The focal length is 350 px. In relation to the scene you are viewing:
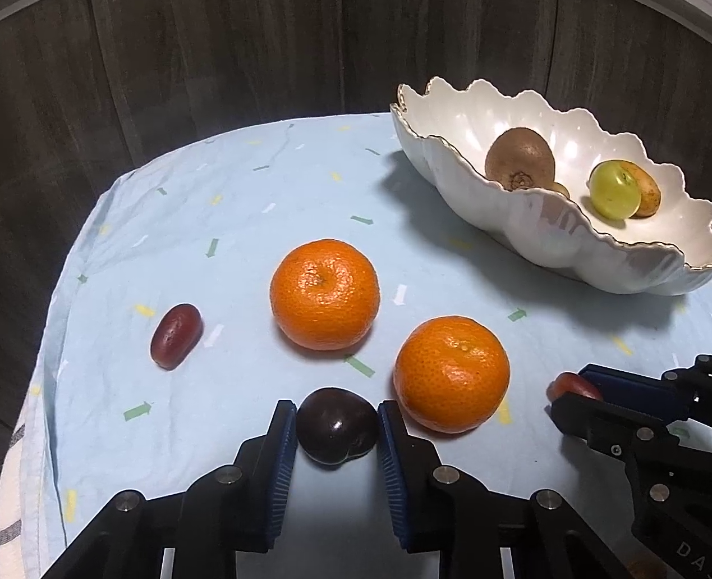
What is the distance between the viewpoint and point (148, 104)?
13.51 inches

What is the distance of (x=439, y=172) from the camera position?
17.5 cm

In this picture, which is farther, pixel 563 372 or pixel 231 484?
pixel 563 372

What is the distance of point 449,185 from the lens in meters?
0.17

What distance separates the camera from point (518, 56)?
15.48 inches

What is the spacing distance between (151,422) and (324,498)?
81 mm

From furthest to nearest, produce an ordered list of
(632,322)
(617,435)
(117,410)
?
1. (632,322)
2. (117,410)
3. (617,435)

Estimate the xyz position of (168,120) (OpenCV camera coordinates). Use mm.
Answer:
(-249, -238, 380)

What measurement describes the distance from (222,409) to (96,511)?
0.07m

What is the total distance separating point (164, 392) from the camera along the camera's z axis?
5.22 inches

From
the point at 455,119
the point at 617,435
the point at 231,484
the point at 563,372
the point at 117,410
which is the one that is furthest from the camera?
the point at 455,119

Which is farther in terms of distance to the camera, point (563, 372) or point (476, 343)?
point (563, 372)

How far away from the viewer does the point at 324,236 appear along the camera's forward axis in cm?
21.5

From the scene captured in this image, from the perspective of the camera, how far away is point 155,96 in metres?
0.35

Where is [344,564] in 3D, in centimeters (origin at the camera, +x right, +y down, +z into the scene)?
(-0.3, 9.2, 8.9)

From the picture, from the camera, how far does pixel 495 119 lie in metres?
0.30

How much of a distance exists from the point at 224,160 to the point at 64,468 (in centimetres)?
28.8

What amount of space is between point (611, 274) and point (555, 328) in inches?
1.72

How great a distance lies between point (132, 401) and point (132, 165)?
0.38m

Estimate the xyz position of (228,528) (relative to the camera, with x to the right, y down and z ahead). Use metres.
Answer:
(-0.028, 0.052, 0.059)

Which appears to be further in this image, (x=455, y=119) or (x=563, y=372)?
(x=455, y=119)

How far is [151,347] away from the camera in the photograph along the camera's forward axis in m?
0.14

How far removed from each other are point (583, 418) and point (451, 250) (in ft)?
0.42
